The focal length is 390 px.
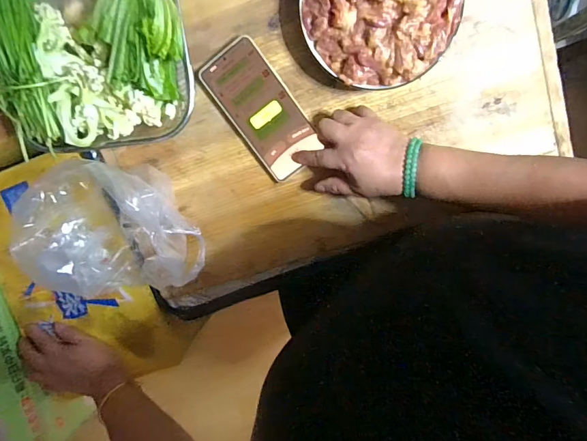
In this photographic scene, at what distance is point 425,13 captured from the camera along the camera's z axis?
0.412 m

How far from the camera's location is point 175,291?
1.828ft

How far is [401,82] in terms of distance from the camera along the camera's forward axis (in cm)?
43.7

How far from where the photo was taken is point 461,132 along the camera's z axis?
481 millimetres

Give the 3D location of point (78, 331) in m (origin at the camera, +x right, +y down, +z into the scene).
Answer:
(-0.313, 0.161, 0.570)

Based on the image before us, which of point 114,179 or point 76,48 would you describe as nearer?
point 114,179

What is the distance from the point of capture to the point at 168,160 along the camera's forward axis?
503 millimetres

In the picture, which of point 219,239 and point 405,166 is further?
point 219,239

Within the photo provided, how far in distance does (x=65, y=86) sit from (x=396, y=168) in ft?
1.247

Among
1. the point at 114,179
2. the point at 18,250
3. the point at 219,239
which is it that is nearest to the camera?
the point at 114,179

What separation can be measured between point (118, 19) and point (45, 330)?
440 millimetres

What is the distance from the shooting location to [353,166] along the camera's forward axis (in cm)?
42.9

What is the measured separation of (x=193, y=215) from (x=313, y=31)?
0.267 m

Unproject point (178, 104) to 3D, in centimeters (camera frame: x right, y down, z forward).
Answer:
(-13.2, -13.3, 44.9)

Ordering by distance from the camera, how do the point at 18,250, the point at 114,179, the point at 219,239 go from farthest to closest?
the point at 219,239, the point at 18,250, the point at 114,179

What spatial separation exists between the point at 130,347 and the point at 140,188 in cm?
28.5

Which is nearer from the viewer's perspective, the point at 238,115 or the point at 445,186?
the point at 445,186

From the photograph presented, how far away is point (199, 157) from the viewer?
504mm

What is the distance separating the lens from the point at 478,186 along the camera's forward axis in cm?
39.3

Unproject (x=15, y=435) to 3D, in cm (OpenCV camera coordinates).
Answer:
(-39.1, 30.2, 55.0)

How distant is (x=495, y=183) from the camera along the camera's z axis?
0.383m

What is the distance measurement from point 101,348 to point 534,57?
684 millimetres

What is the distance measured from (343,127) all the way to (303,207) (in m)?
0.122
